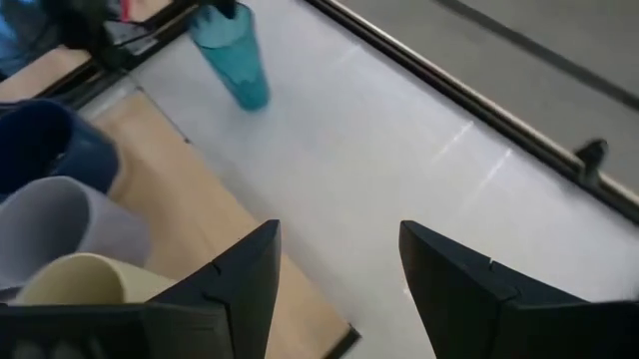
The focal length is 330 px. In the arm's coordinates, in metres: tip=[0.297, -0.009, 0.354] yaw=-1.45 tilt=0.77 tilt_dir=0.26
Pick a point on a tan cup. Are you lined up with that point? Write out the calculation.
Tan cup: pixel (85, 278)
Spot straight below the gripper: (361, 296)
Offset right in the image ≈ -0.180 m
Offset up in the image ≈ -0.004 m
Image right, in the arm's axes = (cos(yaw), sin(yaw)) = (cos(-1.45), sin(-1.45)) = (0.121, -0.993)
Image up, in the arm's axes = (-sin(yaw), cos(yaw)) = (0.993, 0.121)
Move = offset right * image right + offset up * image up = -0.180 * (0.121, -0.993) + (-0.004) * (0.993, 0.121) = (-0.026, 0.178) m
Goal = tip + move = (0.297, -0.009) + (-0.026, 0.178) = (0.271, 0.169) m
Length of the move = sqrt((-0.026)^2 + 0.178^2) = 0.180 m
Lined up (within 0.02 m)? 0.180 >= 0.02, so no
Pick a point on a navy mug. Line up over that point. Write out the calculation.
Navy mug: pixel (52, 145)
Spot straight below the gripper: (361, 296)
Offset right in the image ≈ -0.333 m
Offset up in the image ≈ 0.148 m
Image right, in the arm's axes = (cos(yaw), sin(yaw)) = (cos(-1.45), sin(-1.45)) = (0.121, -0.993)
Image up, in the arm's axes = (-sin(yaw), cos(yaw)) = (0.993, 0.121)
Move = offset right * image right + offset up * image up = -0.333 * (0.121, -0.993) + 0.148 * (0.993, 0.121) = (0.107, 0.349) m
Goal = tip + move = (0.297, -0.009) + (0.107, 0.349) = (0.404, 0.340) m
Length of the move = sqrt(0.107^2 + 0.349^2) = 0.365 m
Lined up before the move (within 0.02 m)? 0.365 >= 0.02, so no
